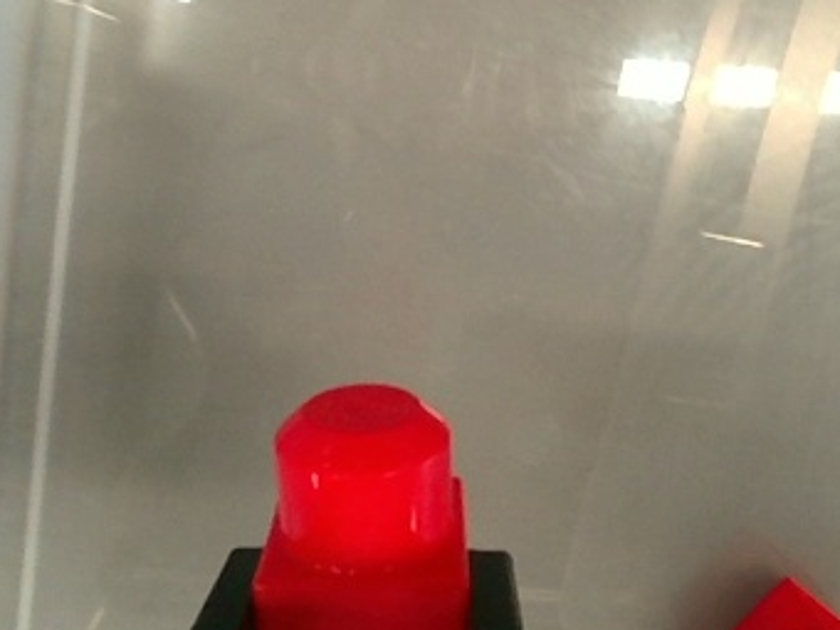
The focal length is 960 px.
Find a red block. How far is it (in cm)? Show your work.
Pixel: (364, 594)
Edge pixels: (252, 589), (470, 585)
Size in pixels = √((470 - 252)² + (589 - 585)²) = 218 px
Actual size ≈ 3.1 cm
Depth = focal length × actual size / size in pixels = 960 × 3.1 / 218 = 13.7 cm
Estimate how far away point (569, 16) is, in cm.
23.9
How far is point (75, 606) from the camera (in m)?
0.270
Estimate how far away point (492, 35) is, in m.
0.239
